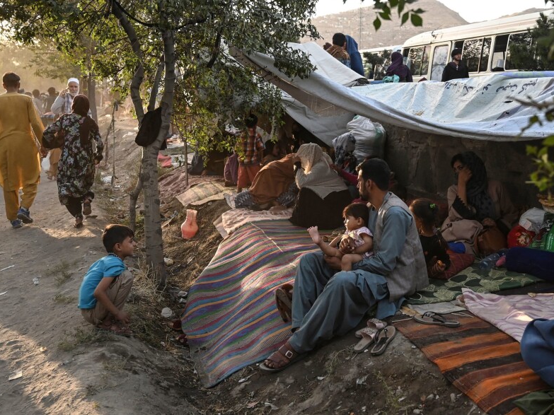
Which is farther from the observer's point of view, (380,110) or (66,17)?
(380,110)

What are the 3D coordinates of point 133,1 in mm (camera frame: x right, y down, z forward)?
(-1284, -1847, 5076)

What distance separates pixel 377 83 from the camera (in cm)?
747

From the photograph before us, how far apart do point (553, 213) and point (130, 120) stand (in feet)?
67.4

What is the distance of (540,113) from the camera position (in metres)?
4.36

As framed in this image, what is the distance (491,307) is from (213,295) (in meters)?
2.69

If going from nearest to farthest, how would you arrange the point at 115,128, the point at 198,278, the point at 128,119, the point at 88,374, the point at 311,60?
1. the point at 88,374
2. the point at 198,278
3. the point at 311,60
4. the point at 115,128
5. the point at 128,119

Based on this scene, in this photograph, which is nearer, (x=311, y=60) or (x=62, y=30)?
(x=62, y=30)

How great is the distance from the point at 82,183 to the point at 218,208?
1875 millimetres

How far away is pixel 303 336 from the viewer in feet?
12.7

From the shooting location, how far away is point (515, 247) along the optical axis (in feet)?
15.5

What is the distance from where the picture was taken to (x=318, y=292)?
4.15 metres

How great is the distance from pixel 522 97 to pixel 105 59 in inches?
168

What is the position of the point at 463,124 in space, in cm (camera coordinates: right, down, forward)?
(160, -71, 488)

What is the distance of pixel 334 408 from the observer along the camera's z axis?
3418mm

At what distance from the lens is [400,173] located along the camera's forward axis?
291 inches

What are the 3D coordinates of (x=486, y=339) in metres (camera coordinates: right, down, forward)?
(1.30, 0.82, 3.53)

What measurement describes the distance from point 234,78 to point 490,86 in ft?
8.03

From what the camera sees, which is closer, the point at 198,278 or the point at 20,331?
the point at 20,331

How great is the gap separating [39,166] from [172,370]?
4.50 metres

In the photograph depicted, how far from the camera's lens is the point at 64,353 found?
164 inches

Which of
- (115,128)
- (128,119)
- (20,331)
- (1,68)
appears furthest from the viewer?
(1,68)

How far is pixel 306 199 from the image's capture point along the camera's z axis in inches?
261
